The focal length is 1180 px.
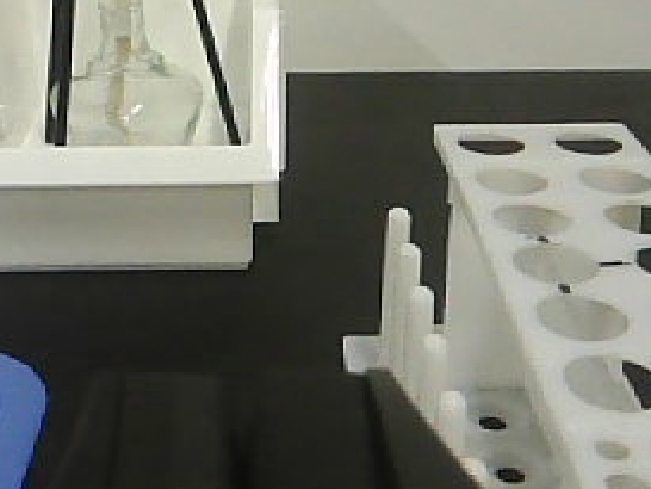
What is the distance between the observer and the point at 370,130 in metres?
0.692

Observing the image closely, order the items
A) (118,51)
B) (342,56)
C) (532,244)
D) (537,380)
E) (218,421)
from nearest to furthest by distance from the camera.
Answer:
1. (218,421)
2. (537,380)
3. (532,244)
4. (118,51)
5. (342,56)

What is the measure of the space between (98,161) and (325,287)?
0.115m

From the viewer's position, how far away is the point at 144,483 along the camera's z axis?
0.094 metres

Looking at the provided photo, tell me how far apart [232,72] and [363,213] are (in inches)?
4.05

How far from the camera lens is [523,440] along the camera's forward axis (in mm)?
421

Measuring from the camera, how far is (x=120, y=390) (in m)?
0.110

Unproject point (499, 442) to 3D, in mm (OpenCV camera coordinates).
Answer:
(59, 68, 421)

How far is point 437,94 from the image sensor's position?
74.7cm

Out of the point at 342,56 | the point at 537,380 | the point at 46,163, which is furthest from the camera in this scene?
the point at 342,56

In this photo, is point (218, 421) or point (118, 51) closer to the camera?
point (218, 421)

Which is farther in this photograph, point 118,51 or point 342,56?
point 342,56

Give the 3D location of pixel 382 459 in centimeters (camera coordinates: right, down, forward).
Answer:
(0.5, 1.7, 9.8)

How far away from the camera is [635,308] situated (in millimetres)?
325

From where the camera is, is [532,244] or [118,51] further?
[118,51]

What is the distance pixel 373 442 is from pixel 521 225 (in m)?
0.291

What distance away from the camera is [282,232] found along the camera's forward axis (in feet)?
1.871

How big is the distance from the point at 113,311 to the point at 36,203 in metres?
0.058

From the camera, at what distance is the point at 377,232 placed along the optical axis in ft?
1.878

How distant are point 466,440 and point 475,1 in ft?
1.358

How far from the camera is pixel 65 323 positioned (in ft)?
1.621

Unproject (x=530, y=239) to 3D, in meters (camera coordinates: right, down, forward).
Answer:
(0.061, -0.002, 0.360)

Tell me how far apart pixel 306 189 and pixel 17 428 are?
26.7cm
